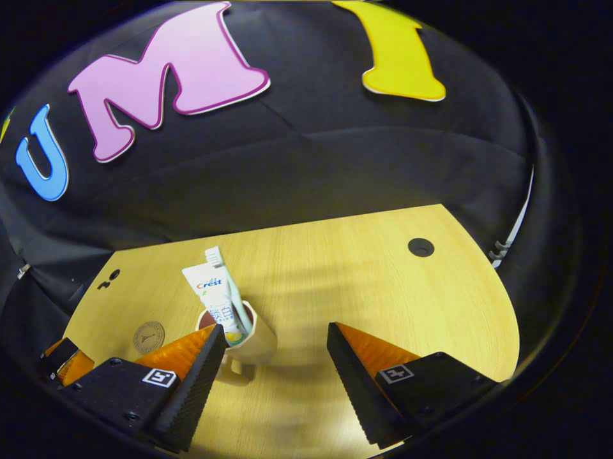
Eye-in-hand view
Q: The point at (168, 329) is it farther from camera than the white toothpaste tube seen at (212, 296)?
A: Yep
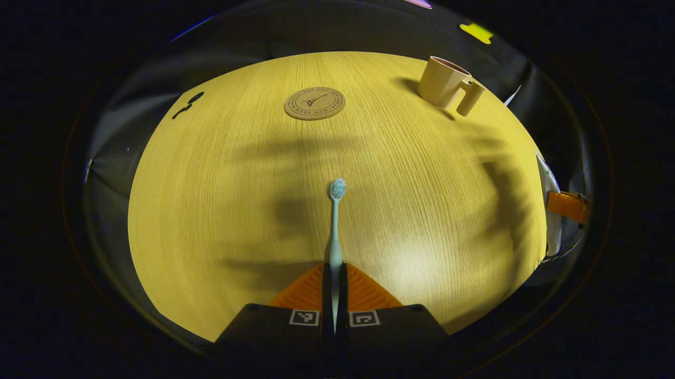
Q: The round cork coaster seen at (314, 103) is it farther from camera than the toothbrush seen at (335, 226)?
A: Yep
